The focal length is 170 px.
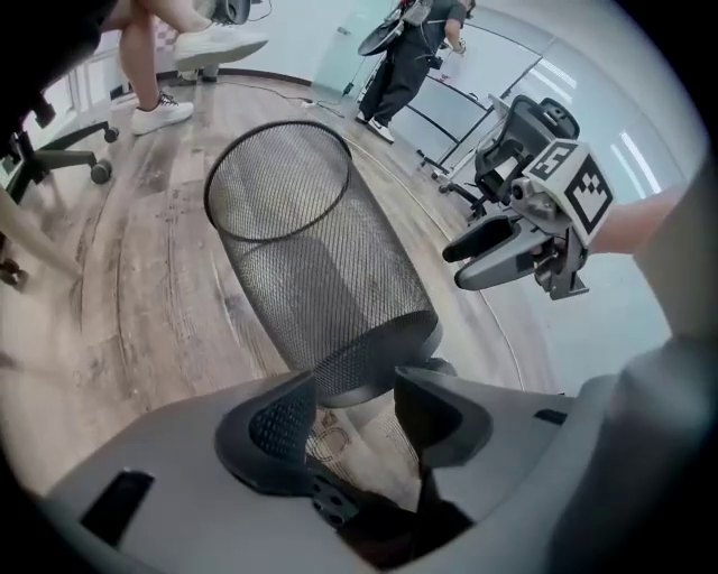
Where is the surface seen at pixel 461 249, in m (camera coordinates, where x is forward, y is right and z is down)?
(0.197, 0.141, -0.052)

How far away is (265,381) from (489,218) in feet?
0.902

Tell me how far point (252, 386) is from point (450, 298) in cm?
59.9

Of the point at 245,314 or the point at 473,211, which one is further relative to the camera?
the point at 473,211

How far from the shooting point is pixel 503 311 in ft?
2.446

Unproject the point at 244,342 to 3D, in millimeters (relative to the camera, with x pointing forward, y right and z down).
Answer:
(226, -167, 82)

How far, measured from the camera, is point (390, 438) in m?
0.253

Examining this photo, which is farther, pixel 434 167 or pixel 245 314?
pixel 434 167

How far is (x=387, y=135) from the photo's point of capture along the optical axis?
1123mm

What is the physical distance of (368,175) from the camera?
2.166 feet

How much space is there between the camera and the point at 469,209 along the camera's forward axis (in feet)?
4.304

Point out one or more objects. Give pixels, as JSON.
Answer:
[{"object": "basket", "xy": [318, 279]}]

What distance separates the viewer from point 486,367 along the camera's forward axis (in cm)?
48.1

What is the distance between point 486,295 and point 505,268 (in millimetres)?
766

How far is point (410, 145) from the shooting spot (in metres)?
1.688

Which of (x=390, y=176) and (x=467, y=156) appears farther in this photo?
(x=467, y=156)

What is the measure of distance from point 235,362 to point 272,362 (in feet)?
0.182

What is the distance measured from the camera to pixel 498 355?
0.552 meters
